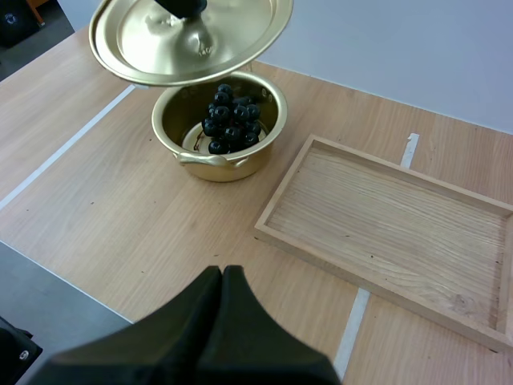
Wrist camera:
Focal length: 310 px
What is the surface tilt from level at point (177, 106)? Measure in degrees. 83 degrees
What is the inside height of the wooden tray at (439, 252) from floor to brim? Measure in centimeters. 1.6 cm
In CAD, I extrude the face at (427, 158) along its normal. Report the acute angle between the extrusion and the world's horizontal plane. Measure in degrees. 90 degrees
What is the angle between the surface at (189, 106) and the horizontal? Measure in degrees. 77 degrees
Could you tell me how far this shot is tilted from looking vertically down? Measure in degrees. 34 degrees
